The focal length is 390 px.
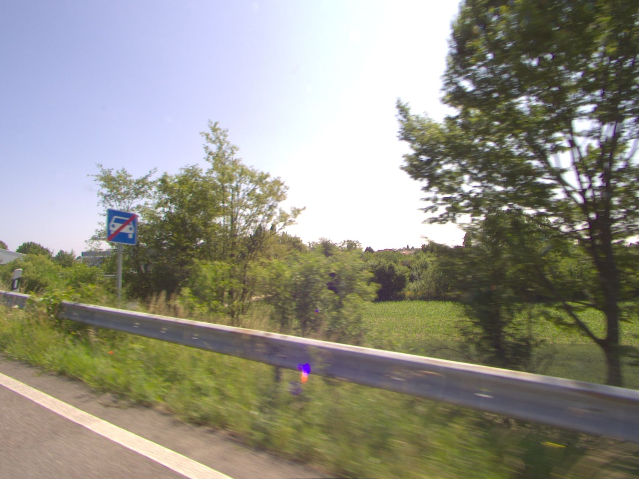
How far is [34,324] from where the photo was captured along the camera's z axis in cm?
658

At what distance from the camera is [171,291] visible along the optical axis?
13438mm

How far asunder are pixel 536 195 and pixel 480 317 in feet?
8.34

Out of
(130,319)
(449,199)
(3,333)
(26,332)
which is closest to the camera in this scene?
(130,319)

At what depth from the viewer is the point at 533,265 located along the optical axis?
6948 mm

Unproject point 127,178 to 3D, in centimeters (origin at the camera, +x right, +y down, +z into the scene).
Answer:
(-757, -233, 1575)

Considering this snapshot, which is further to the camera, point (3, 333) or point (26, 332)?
point (3, 333)

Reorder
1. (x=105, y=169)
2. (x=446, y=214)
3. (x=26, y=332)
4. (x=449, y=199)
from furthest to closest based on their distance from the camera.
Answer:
(x=105, y=169)
(x=446, y=214)
(x=449, y=199)
(x=26, y=332)

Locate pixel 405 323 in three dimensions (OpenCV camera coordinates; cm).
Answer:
(746, 703, 3353)

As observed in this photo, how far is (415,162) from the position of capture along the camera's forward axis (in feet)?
30.4

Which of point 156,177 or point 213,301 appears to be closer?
point 213,301

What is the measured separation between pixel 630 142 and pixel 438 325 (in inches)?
993

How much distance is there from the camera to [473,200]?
8544 millimetres

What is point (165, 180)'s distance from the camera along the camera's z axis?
13466 mm

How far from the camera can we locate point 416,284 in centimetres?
5250

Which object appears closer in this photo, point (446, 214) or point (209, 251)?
point (446, 214)

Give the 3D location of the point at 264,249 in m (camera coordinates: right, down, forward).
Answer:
(-1.83, 0.32, 13.31)

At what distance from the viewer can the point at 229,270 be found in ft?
37.8

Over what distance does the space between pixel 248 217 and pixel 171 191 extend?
340cm

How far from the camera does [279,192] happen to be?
12671mm

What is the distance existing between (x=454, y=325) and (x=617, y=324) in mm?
26776

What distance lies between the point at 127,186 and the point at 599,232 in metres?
15.7

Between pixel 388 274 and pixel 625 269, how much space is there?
46.0m
